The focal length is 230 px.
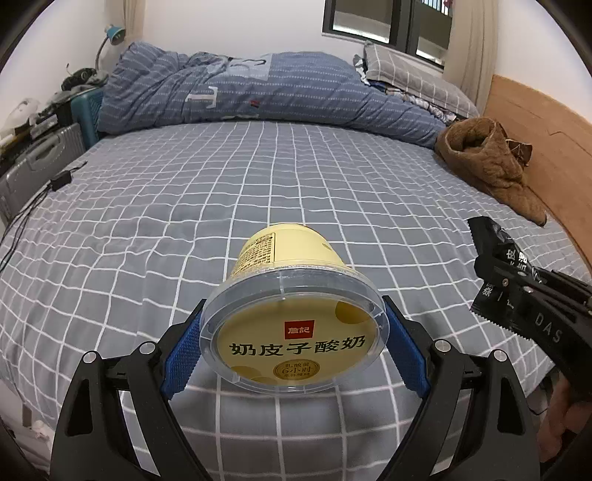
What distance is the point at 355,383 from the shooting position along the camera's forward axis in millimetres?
159

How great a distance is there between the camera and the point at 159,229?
27.4 centimetres

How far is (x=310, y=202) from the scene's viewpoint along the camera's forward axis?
357 mm

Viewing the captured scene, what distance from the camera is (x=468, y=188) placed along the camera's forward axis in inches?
20.97

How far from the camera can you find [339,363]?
96mm

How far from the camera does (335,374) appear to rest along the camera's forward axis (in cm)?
10.0

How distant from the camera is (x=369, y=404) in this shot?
5.66 inches

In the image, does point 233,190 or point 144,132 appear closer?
point 233,190

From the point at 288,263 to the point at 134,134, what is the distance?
933mm

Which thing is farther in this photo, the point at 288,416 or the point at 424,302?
the point at 424,302

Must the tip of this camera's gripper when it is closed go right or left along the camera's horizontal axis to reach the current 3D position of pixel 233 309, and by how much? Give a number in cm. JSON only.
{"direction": "left", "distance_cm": 2.1}

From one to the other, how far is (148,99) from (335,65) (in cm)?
73.9

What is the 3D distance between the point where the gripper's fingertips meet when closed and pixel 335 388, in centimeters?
9.3

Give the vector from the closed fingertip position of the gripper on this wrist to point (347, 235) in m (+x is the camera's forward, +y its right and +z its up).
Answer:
(0.173, 0.073, 0.045)

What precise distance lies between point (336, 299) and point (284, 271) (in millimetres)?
21

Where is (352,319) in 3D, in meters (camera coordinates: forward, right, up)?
(0.084, 0.023, -0.030)

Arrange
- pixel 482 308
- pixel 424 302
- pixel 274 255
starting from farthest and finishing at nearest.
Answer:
1. pixel 424 302
2. pixel 482 308
3. pixel 274 255

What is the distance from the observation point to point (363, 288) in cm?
8.2

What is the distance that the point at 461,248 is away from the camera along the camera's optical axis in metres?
0.31

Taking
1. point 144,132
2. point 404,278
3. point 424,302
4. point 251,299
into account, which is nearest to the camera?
point 251,299

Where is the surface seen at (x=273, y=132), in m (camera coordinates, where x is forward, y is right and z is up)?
(0.667, -0.065, 0.353)

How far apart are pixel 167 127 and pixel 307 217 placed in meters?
0.74

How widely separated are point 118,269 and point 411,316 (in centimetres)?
34.3

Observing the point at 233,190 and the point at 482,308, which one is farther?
the point at 233,190

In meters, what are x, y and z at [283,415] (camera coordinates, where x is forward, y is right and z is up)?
(0.137, -0.008, -0.132)

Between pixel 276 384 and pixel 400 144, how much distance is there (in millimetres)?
915

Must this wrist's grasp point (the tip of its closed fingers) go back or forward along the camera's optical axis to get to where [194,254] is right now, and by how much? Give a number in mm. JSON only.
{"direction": "forward", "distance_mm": 119}
